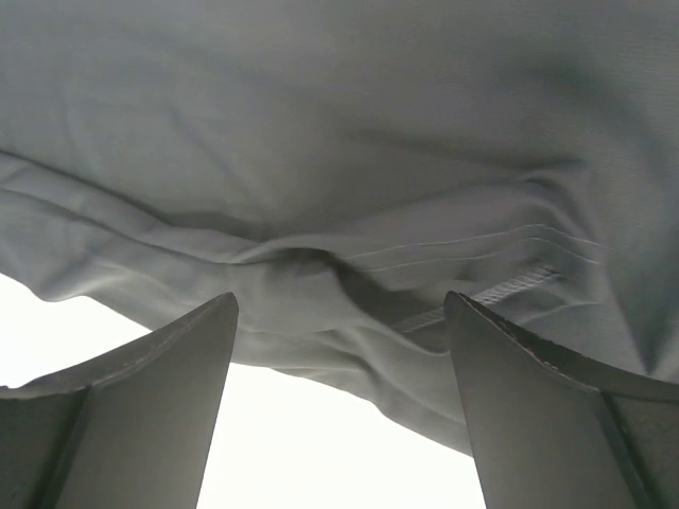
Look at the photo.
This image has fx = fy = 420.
Prompt: Does the spot at [471, 328] appear closer to the camera than the spot at [489, 118] in this picture? Write 1 for yes and 0 for no.
Response: 1

Prompt: camera to the spot at [183, 474] distance pls
Give it in mm.
Response: That's 99 millimetres.

Prompt: The spot at [196, 386] — depth, in mm?
Response: About 108 millimetres.

Prompt: How far away does the spot at [117, 141] sit from the point where this was shot, in mm?
Response: Somewhere near 224 millimetres.

Prompt: Where along the depth axis is the spot at [265, 73], counting from the camera, in mm?
Response: It's 182 millimetres away.

Prompt: How far is it from the spot at [340, 458] over to the spot at [265, 73], in mm?
Response: roughly 226 millimetres

Prompt: How far does the spot at [340, 458] lie from the point of view of this shot, in mm?
Response: That's 255 millimetres.

